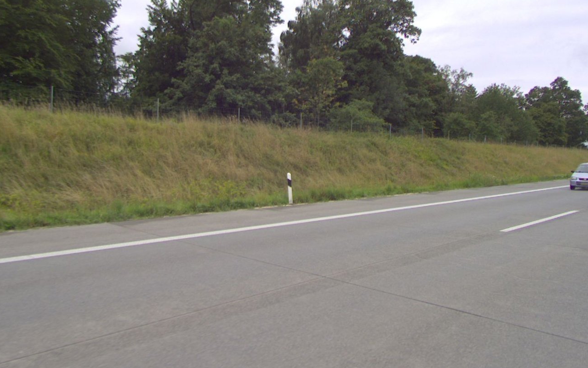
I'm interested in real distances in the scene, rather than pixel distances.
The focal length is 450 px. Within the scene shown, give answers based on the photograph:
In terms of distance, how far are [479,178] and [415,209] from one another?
16.5 m

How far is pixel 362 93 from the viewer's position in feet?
152

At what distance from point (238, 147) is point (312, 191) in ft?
18.3

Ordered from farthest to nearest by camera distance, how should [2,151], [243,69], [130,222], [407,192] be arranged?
[243,69] > [407,192] > [2,151] > [130,222]

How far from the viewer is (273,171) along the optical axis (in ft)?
70.1

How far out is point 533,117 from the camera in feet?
273

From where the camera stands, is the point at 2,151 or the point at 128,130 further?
the point at 128,130

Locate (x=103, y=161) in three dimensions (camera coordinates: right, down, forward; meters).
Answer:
(-7.03, -0.78, 16.15)

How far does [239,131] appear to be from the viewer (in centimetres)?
2342

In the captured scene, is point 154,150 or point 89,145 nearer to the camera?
point 89,145

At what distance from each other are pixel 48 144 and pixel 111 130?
10.0ft

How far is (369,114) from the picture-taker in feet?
134

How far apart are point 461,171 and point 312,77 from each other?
13485 mm

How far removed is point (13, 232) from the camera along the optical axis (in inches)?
345

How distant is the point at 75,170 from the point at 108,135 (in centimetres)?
307

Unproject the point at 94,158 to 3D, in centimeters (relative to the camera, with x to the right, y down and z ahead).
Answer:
(-741, -89, 1620)

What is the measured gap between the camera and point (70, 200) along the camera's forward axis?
13989 millimetres

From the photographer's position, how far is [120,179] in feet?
50.9

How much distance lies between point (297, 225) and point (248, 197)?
232 inches

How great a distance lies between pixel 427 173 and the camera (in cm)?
3222

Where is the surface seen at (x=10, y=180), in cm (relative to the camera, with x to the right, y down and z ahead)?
(-891, -9, 1349)

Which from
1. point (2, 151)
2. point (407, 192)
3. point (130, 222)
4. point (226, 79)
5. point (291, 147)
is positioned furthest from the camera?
point (226, 79)

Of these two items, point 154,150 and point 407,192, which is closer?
point 154,150
